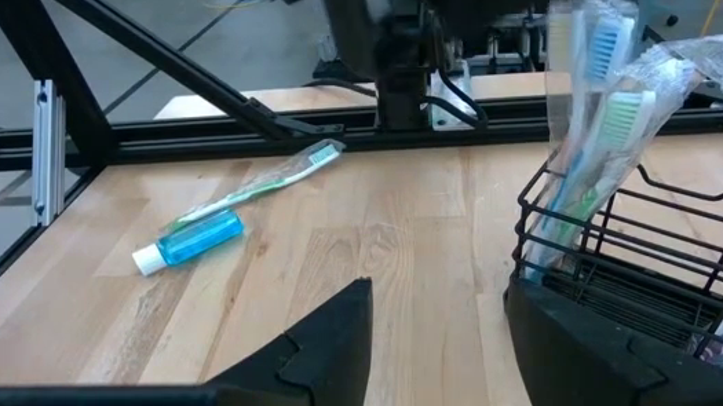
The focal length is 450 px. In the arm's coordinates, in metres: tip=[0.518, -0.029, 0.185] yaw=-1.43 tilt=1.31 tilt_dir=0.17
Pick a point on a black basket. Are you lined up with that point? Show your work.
Black basket: pixel (630, 292)
Spot straight below the gripper: below the picture
Error right in the picture: about 0.136 m
Error up in the picture: about 0.141 m
Picture right, in the arm's axes = (cos(yaw), sin(yaw)) = (cos(-1.43), sin(-1.43)) = (0.140, -0.990)
Picture up, in the arm's axes = (-sin(yaw), cos(yaw)) = (0.990, 0.140)
Move = error right * picture right + error up * picture up = 0.136 * (0.140, -0.990) + 0.141 * (0.990, 0.140) = (0.159, -0.115) m
New position = tip + move = (0.518, -0.029) + (0.159, -0.115) = (0.677, -0.144) m
Length of the move = sqrt(0.159^2 + (-0.115)^2) = 0.196 m
Lined up (within 0.02 m)? 0.196 >= 0.02, so no
